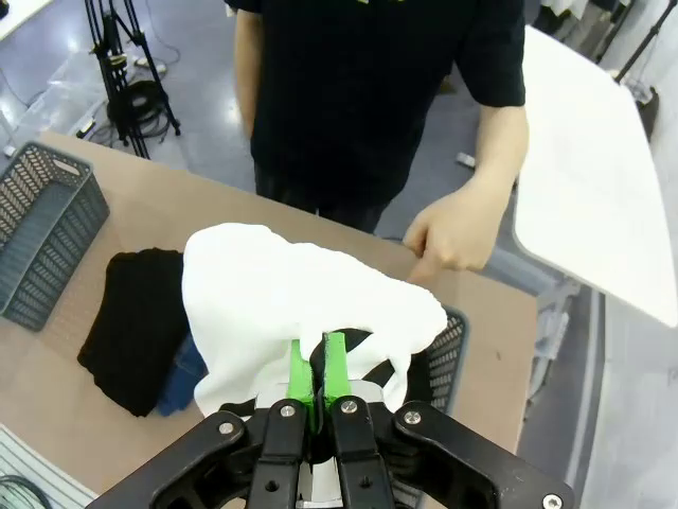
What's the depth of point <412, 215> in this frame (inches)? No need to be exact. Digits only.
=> 71
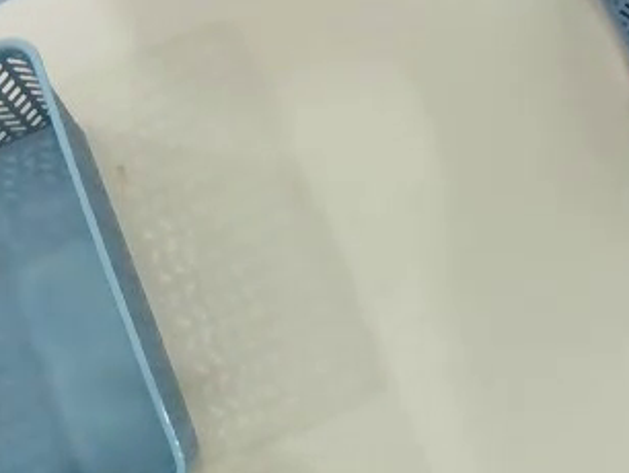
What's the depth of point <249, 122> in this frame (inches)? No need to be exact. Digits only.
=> 22
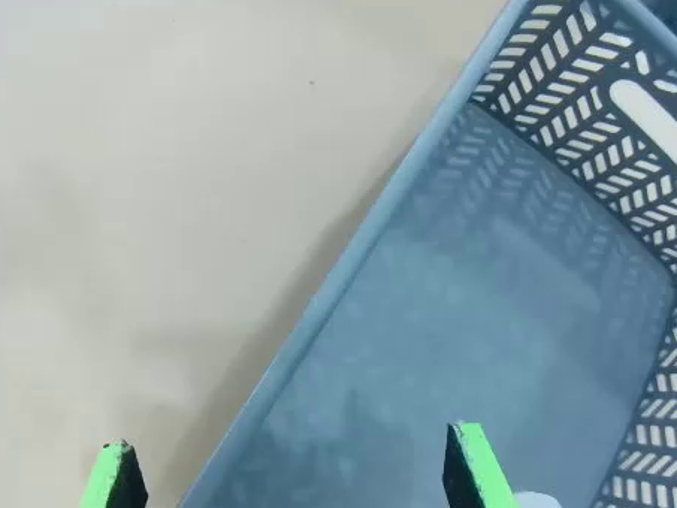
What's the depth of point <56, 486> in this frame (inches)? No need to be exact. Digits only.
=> 9
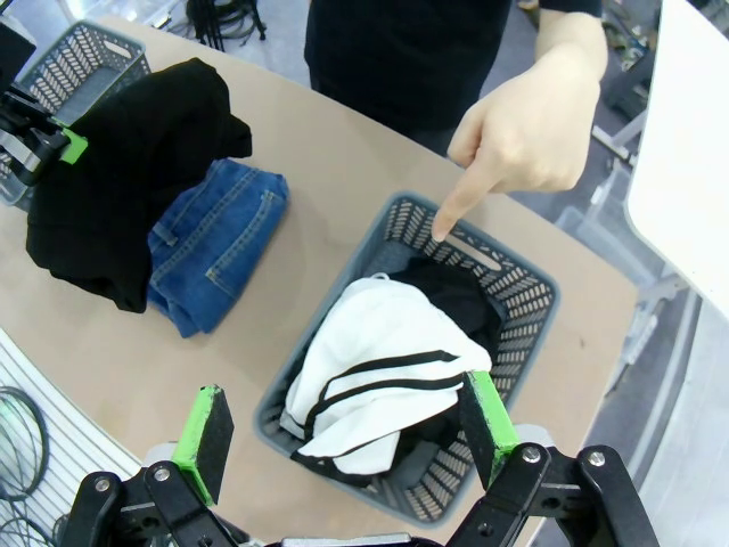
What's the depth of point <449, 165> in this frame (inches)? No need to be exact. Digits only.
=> 23
